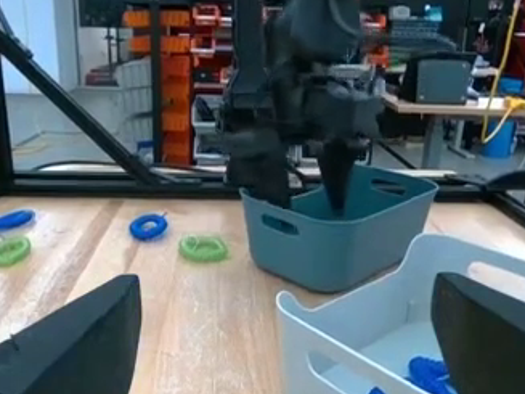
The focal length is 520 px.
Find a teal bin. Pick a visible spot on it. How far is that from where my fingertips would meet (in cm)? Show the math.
Where the fingertips would meet: pixel (282, 292), depth ≈ 10.9 cm
Teal bin: pixel (321, 250), depth ≈ 47.2 cm
Forward = object depth − fingertip depth = 47.2 − 10.9 = 36.3 cm
Right of the fingertips ≈ 7.1 cm
Down from the fingertips ≈ 2.3 cm
Total distance = √(forward² + right² + down²) = √(36.3² + 7.1² + 2.3²) = 37.1 cm
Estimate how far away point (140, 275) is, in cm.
52.0
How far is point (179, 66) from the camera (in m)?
2.589
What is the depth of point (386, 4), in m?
2.098
